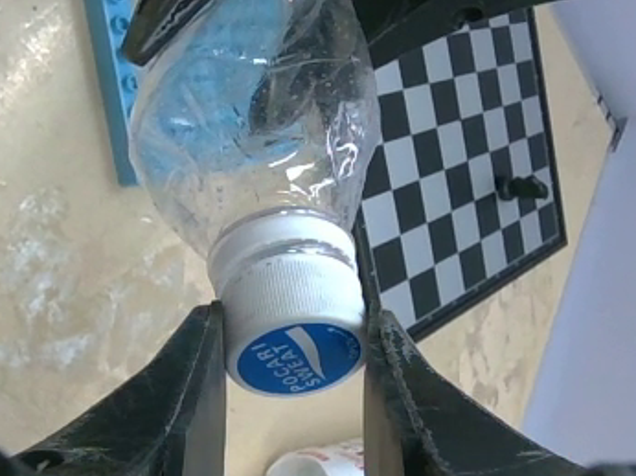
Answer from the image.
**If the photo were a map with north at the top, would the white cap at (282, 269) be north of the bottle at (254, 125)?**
no

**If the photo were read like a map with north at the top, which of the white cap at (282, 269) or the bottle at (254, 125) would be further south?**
the white cap

